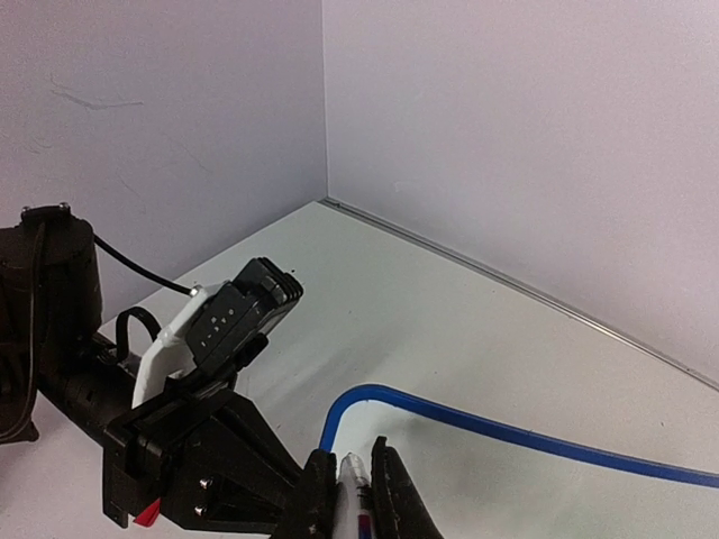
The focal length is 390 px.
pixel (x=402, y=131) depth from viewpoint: 56.0 centimetres
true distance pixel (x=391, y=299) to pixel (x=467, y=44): 34.6 centimetres
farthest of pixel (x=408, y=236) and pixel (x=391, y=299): pixel (x=408, y=236)
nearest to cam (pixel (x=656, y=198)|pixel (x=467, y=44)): pixel (x=656, y=198)
